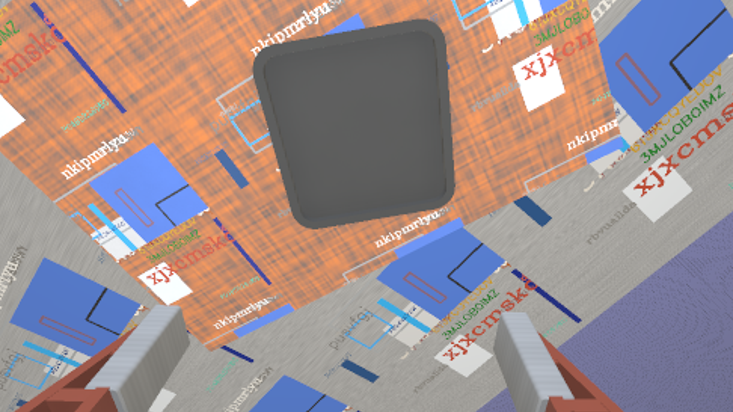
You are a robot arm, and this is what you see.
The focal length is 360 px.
Query: Tell me the distance from the viewpoint to the tray at 361,122. (in mm) Reply in plain English.
Result: Maybe 306 mm.
Query: Tell me: the spot at 228,180 or the spot at 677,400, which is nearer the camera? Reply in plain English.
Result: Closer: the spot at 228,180
Query: What's the camera's distance to the spot at 53,267 in mm? Reply in plain English.
Result: Roughly 353 mm from the viewpoint.
Query: Looking at this photo, what's the depth of the spot at 261,195 in mm? Reply in plain English.
Result: Approximately 332 mm.
Query: What's the depth of the spot at 708,159 in this frame in mm? Reply in plain English.
Result: 337 mm from the camera.
